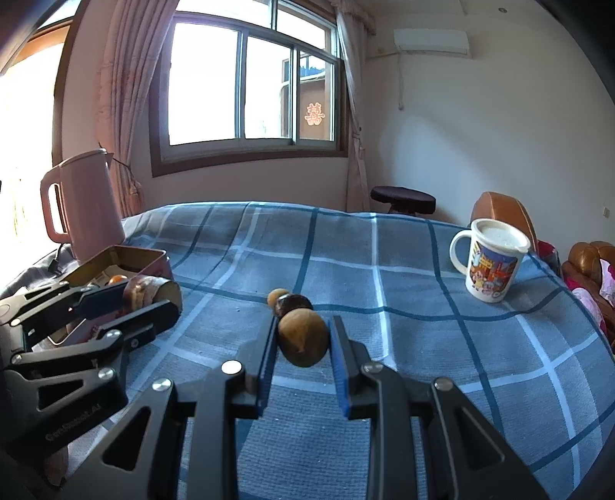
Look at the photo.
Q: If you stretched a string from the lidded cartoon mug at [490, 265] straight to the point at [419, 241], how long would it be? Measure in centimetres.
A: 13.5 centimetres
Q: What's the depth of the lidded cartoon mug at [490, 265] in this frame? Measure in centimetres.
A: 23.5 centimetres
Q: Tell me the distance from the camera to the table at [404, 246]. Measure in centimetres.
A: 35.4 centimetres
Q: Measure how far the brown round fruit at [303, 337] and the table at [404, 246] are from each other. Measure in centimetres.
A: 30.7 centimetres
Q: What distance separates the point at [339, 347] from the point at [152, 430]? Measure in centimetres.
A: 7.7 centimetres
